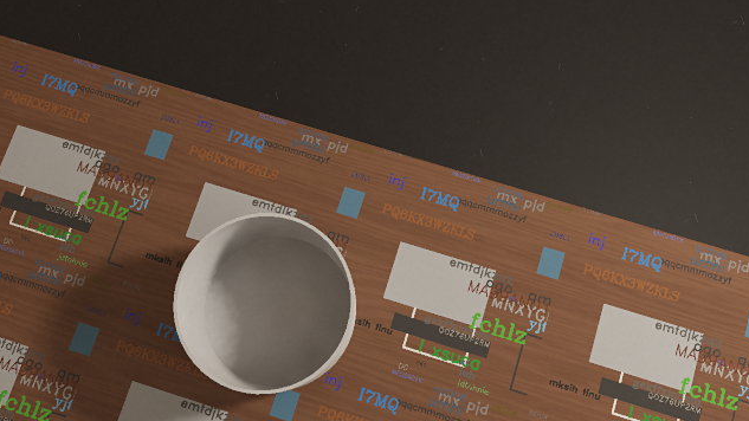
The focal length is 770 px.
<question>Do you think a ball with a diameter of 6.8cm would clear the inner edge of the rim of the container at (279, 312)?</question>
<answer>Yes</answer>
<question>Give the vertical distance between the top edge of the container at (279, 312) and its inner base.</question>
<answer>7.0cm</answer>
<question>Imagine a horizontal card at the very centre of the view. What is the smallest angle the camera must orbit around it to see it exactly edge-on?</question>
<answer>78 degrees</answer>
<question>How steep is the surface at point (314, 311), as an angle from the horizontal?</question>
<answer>0 degrees</answer>
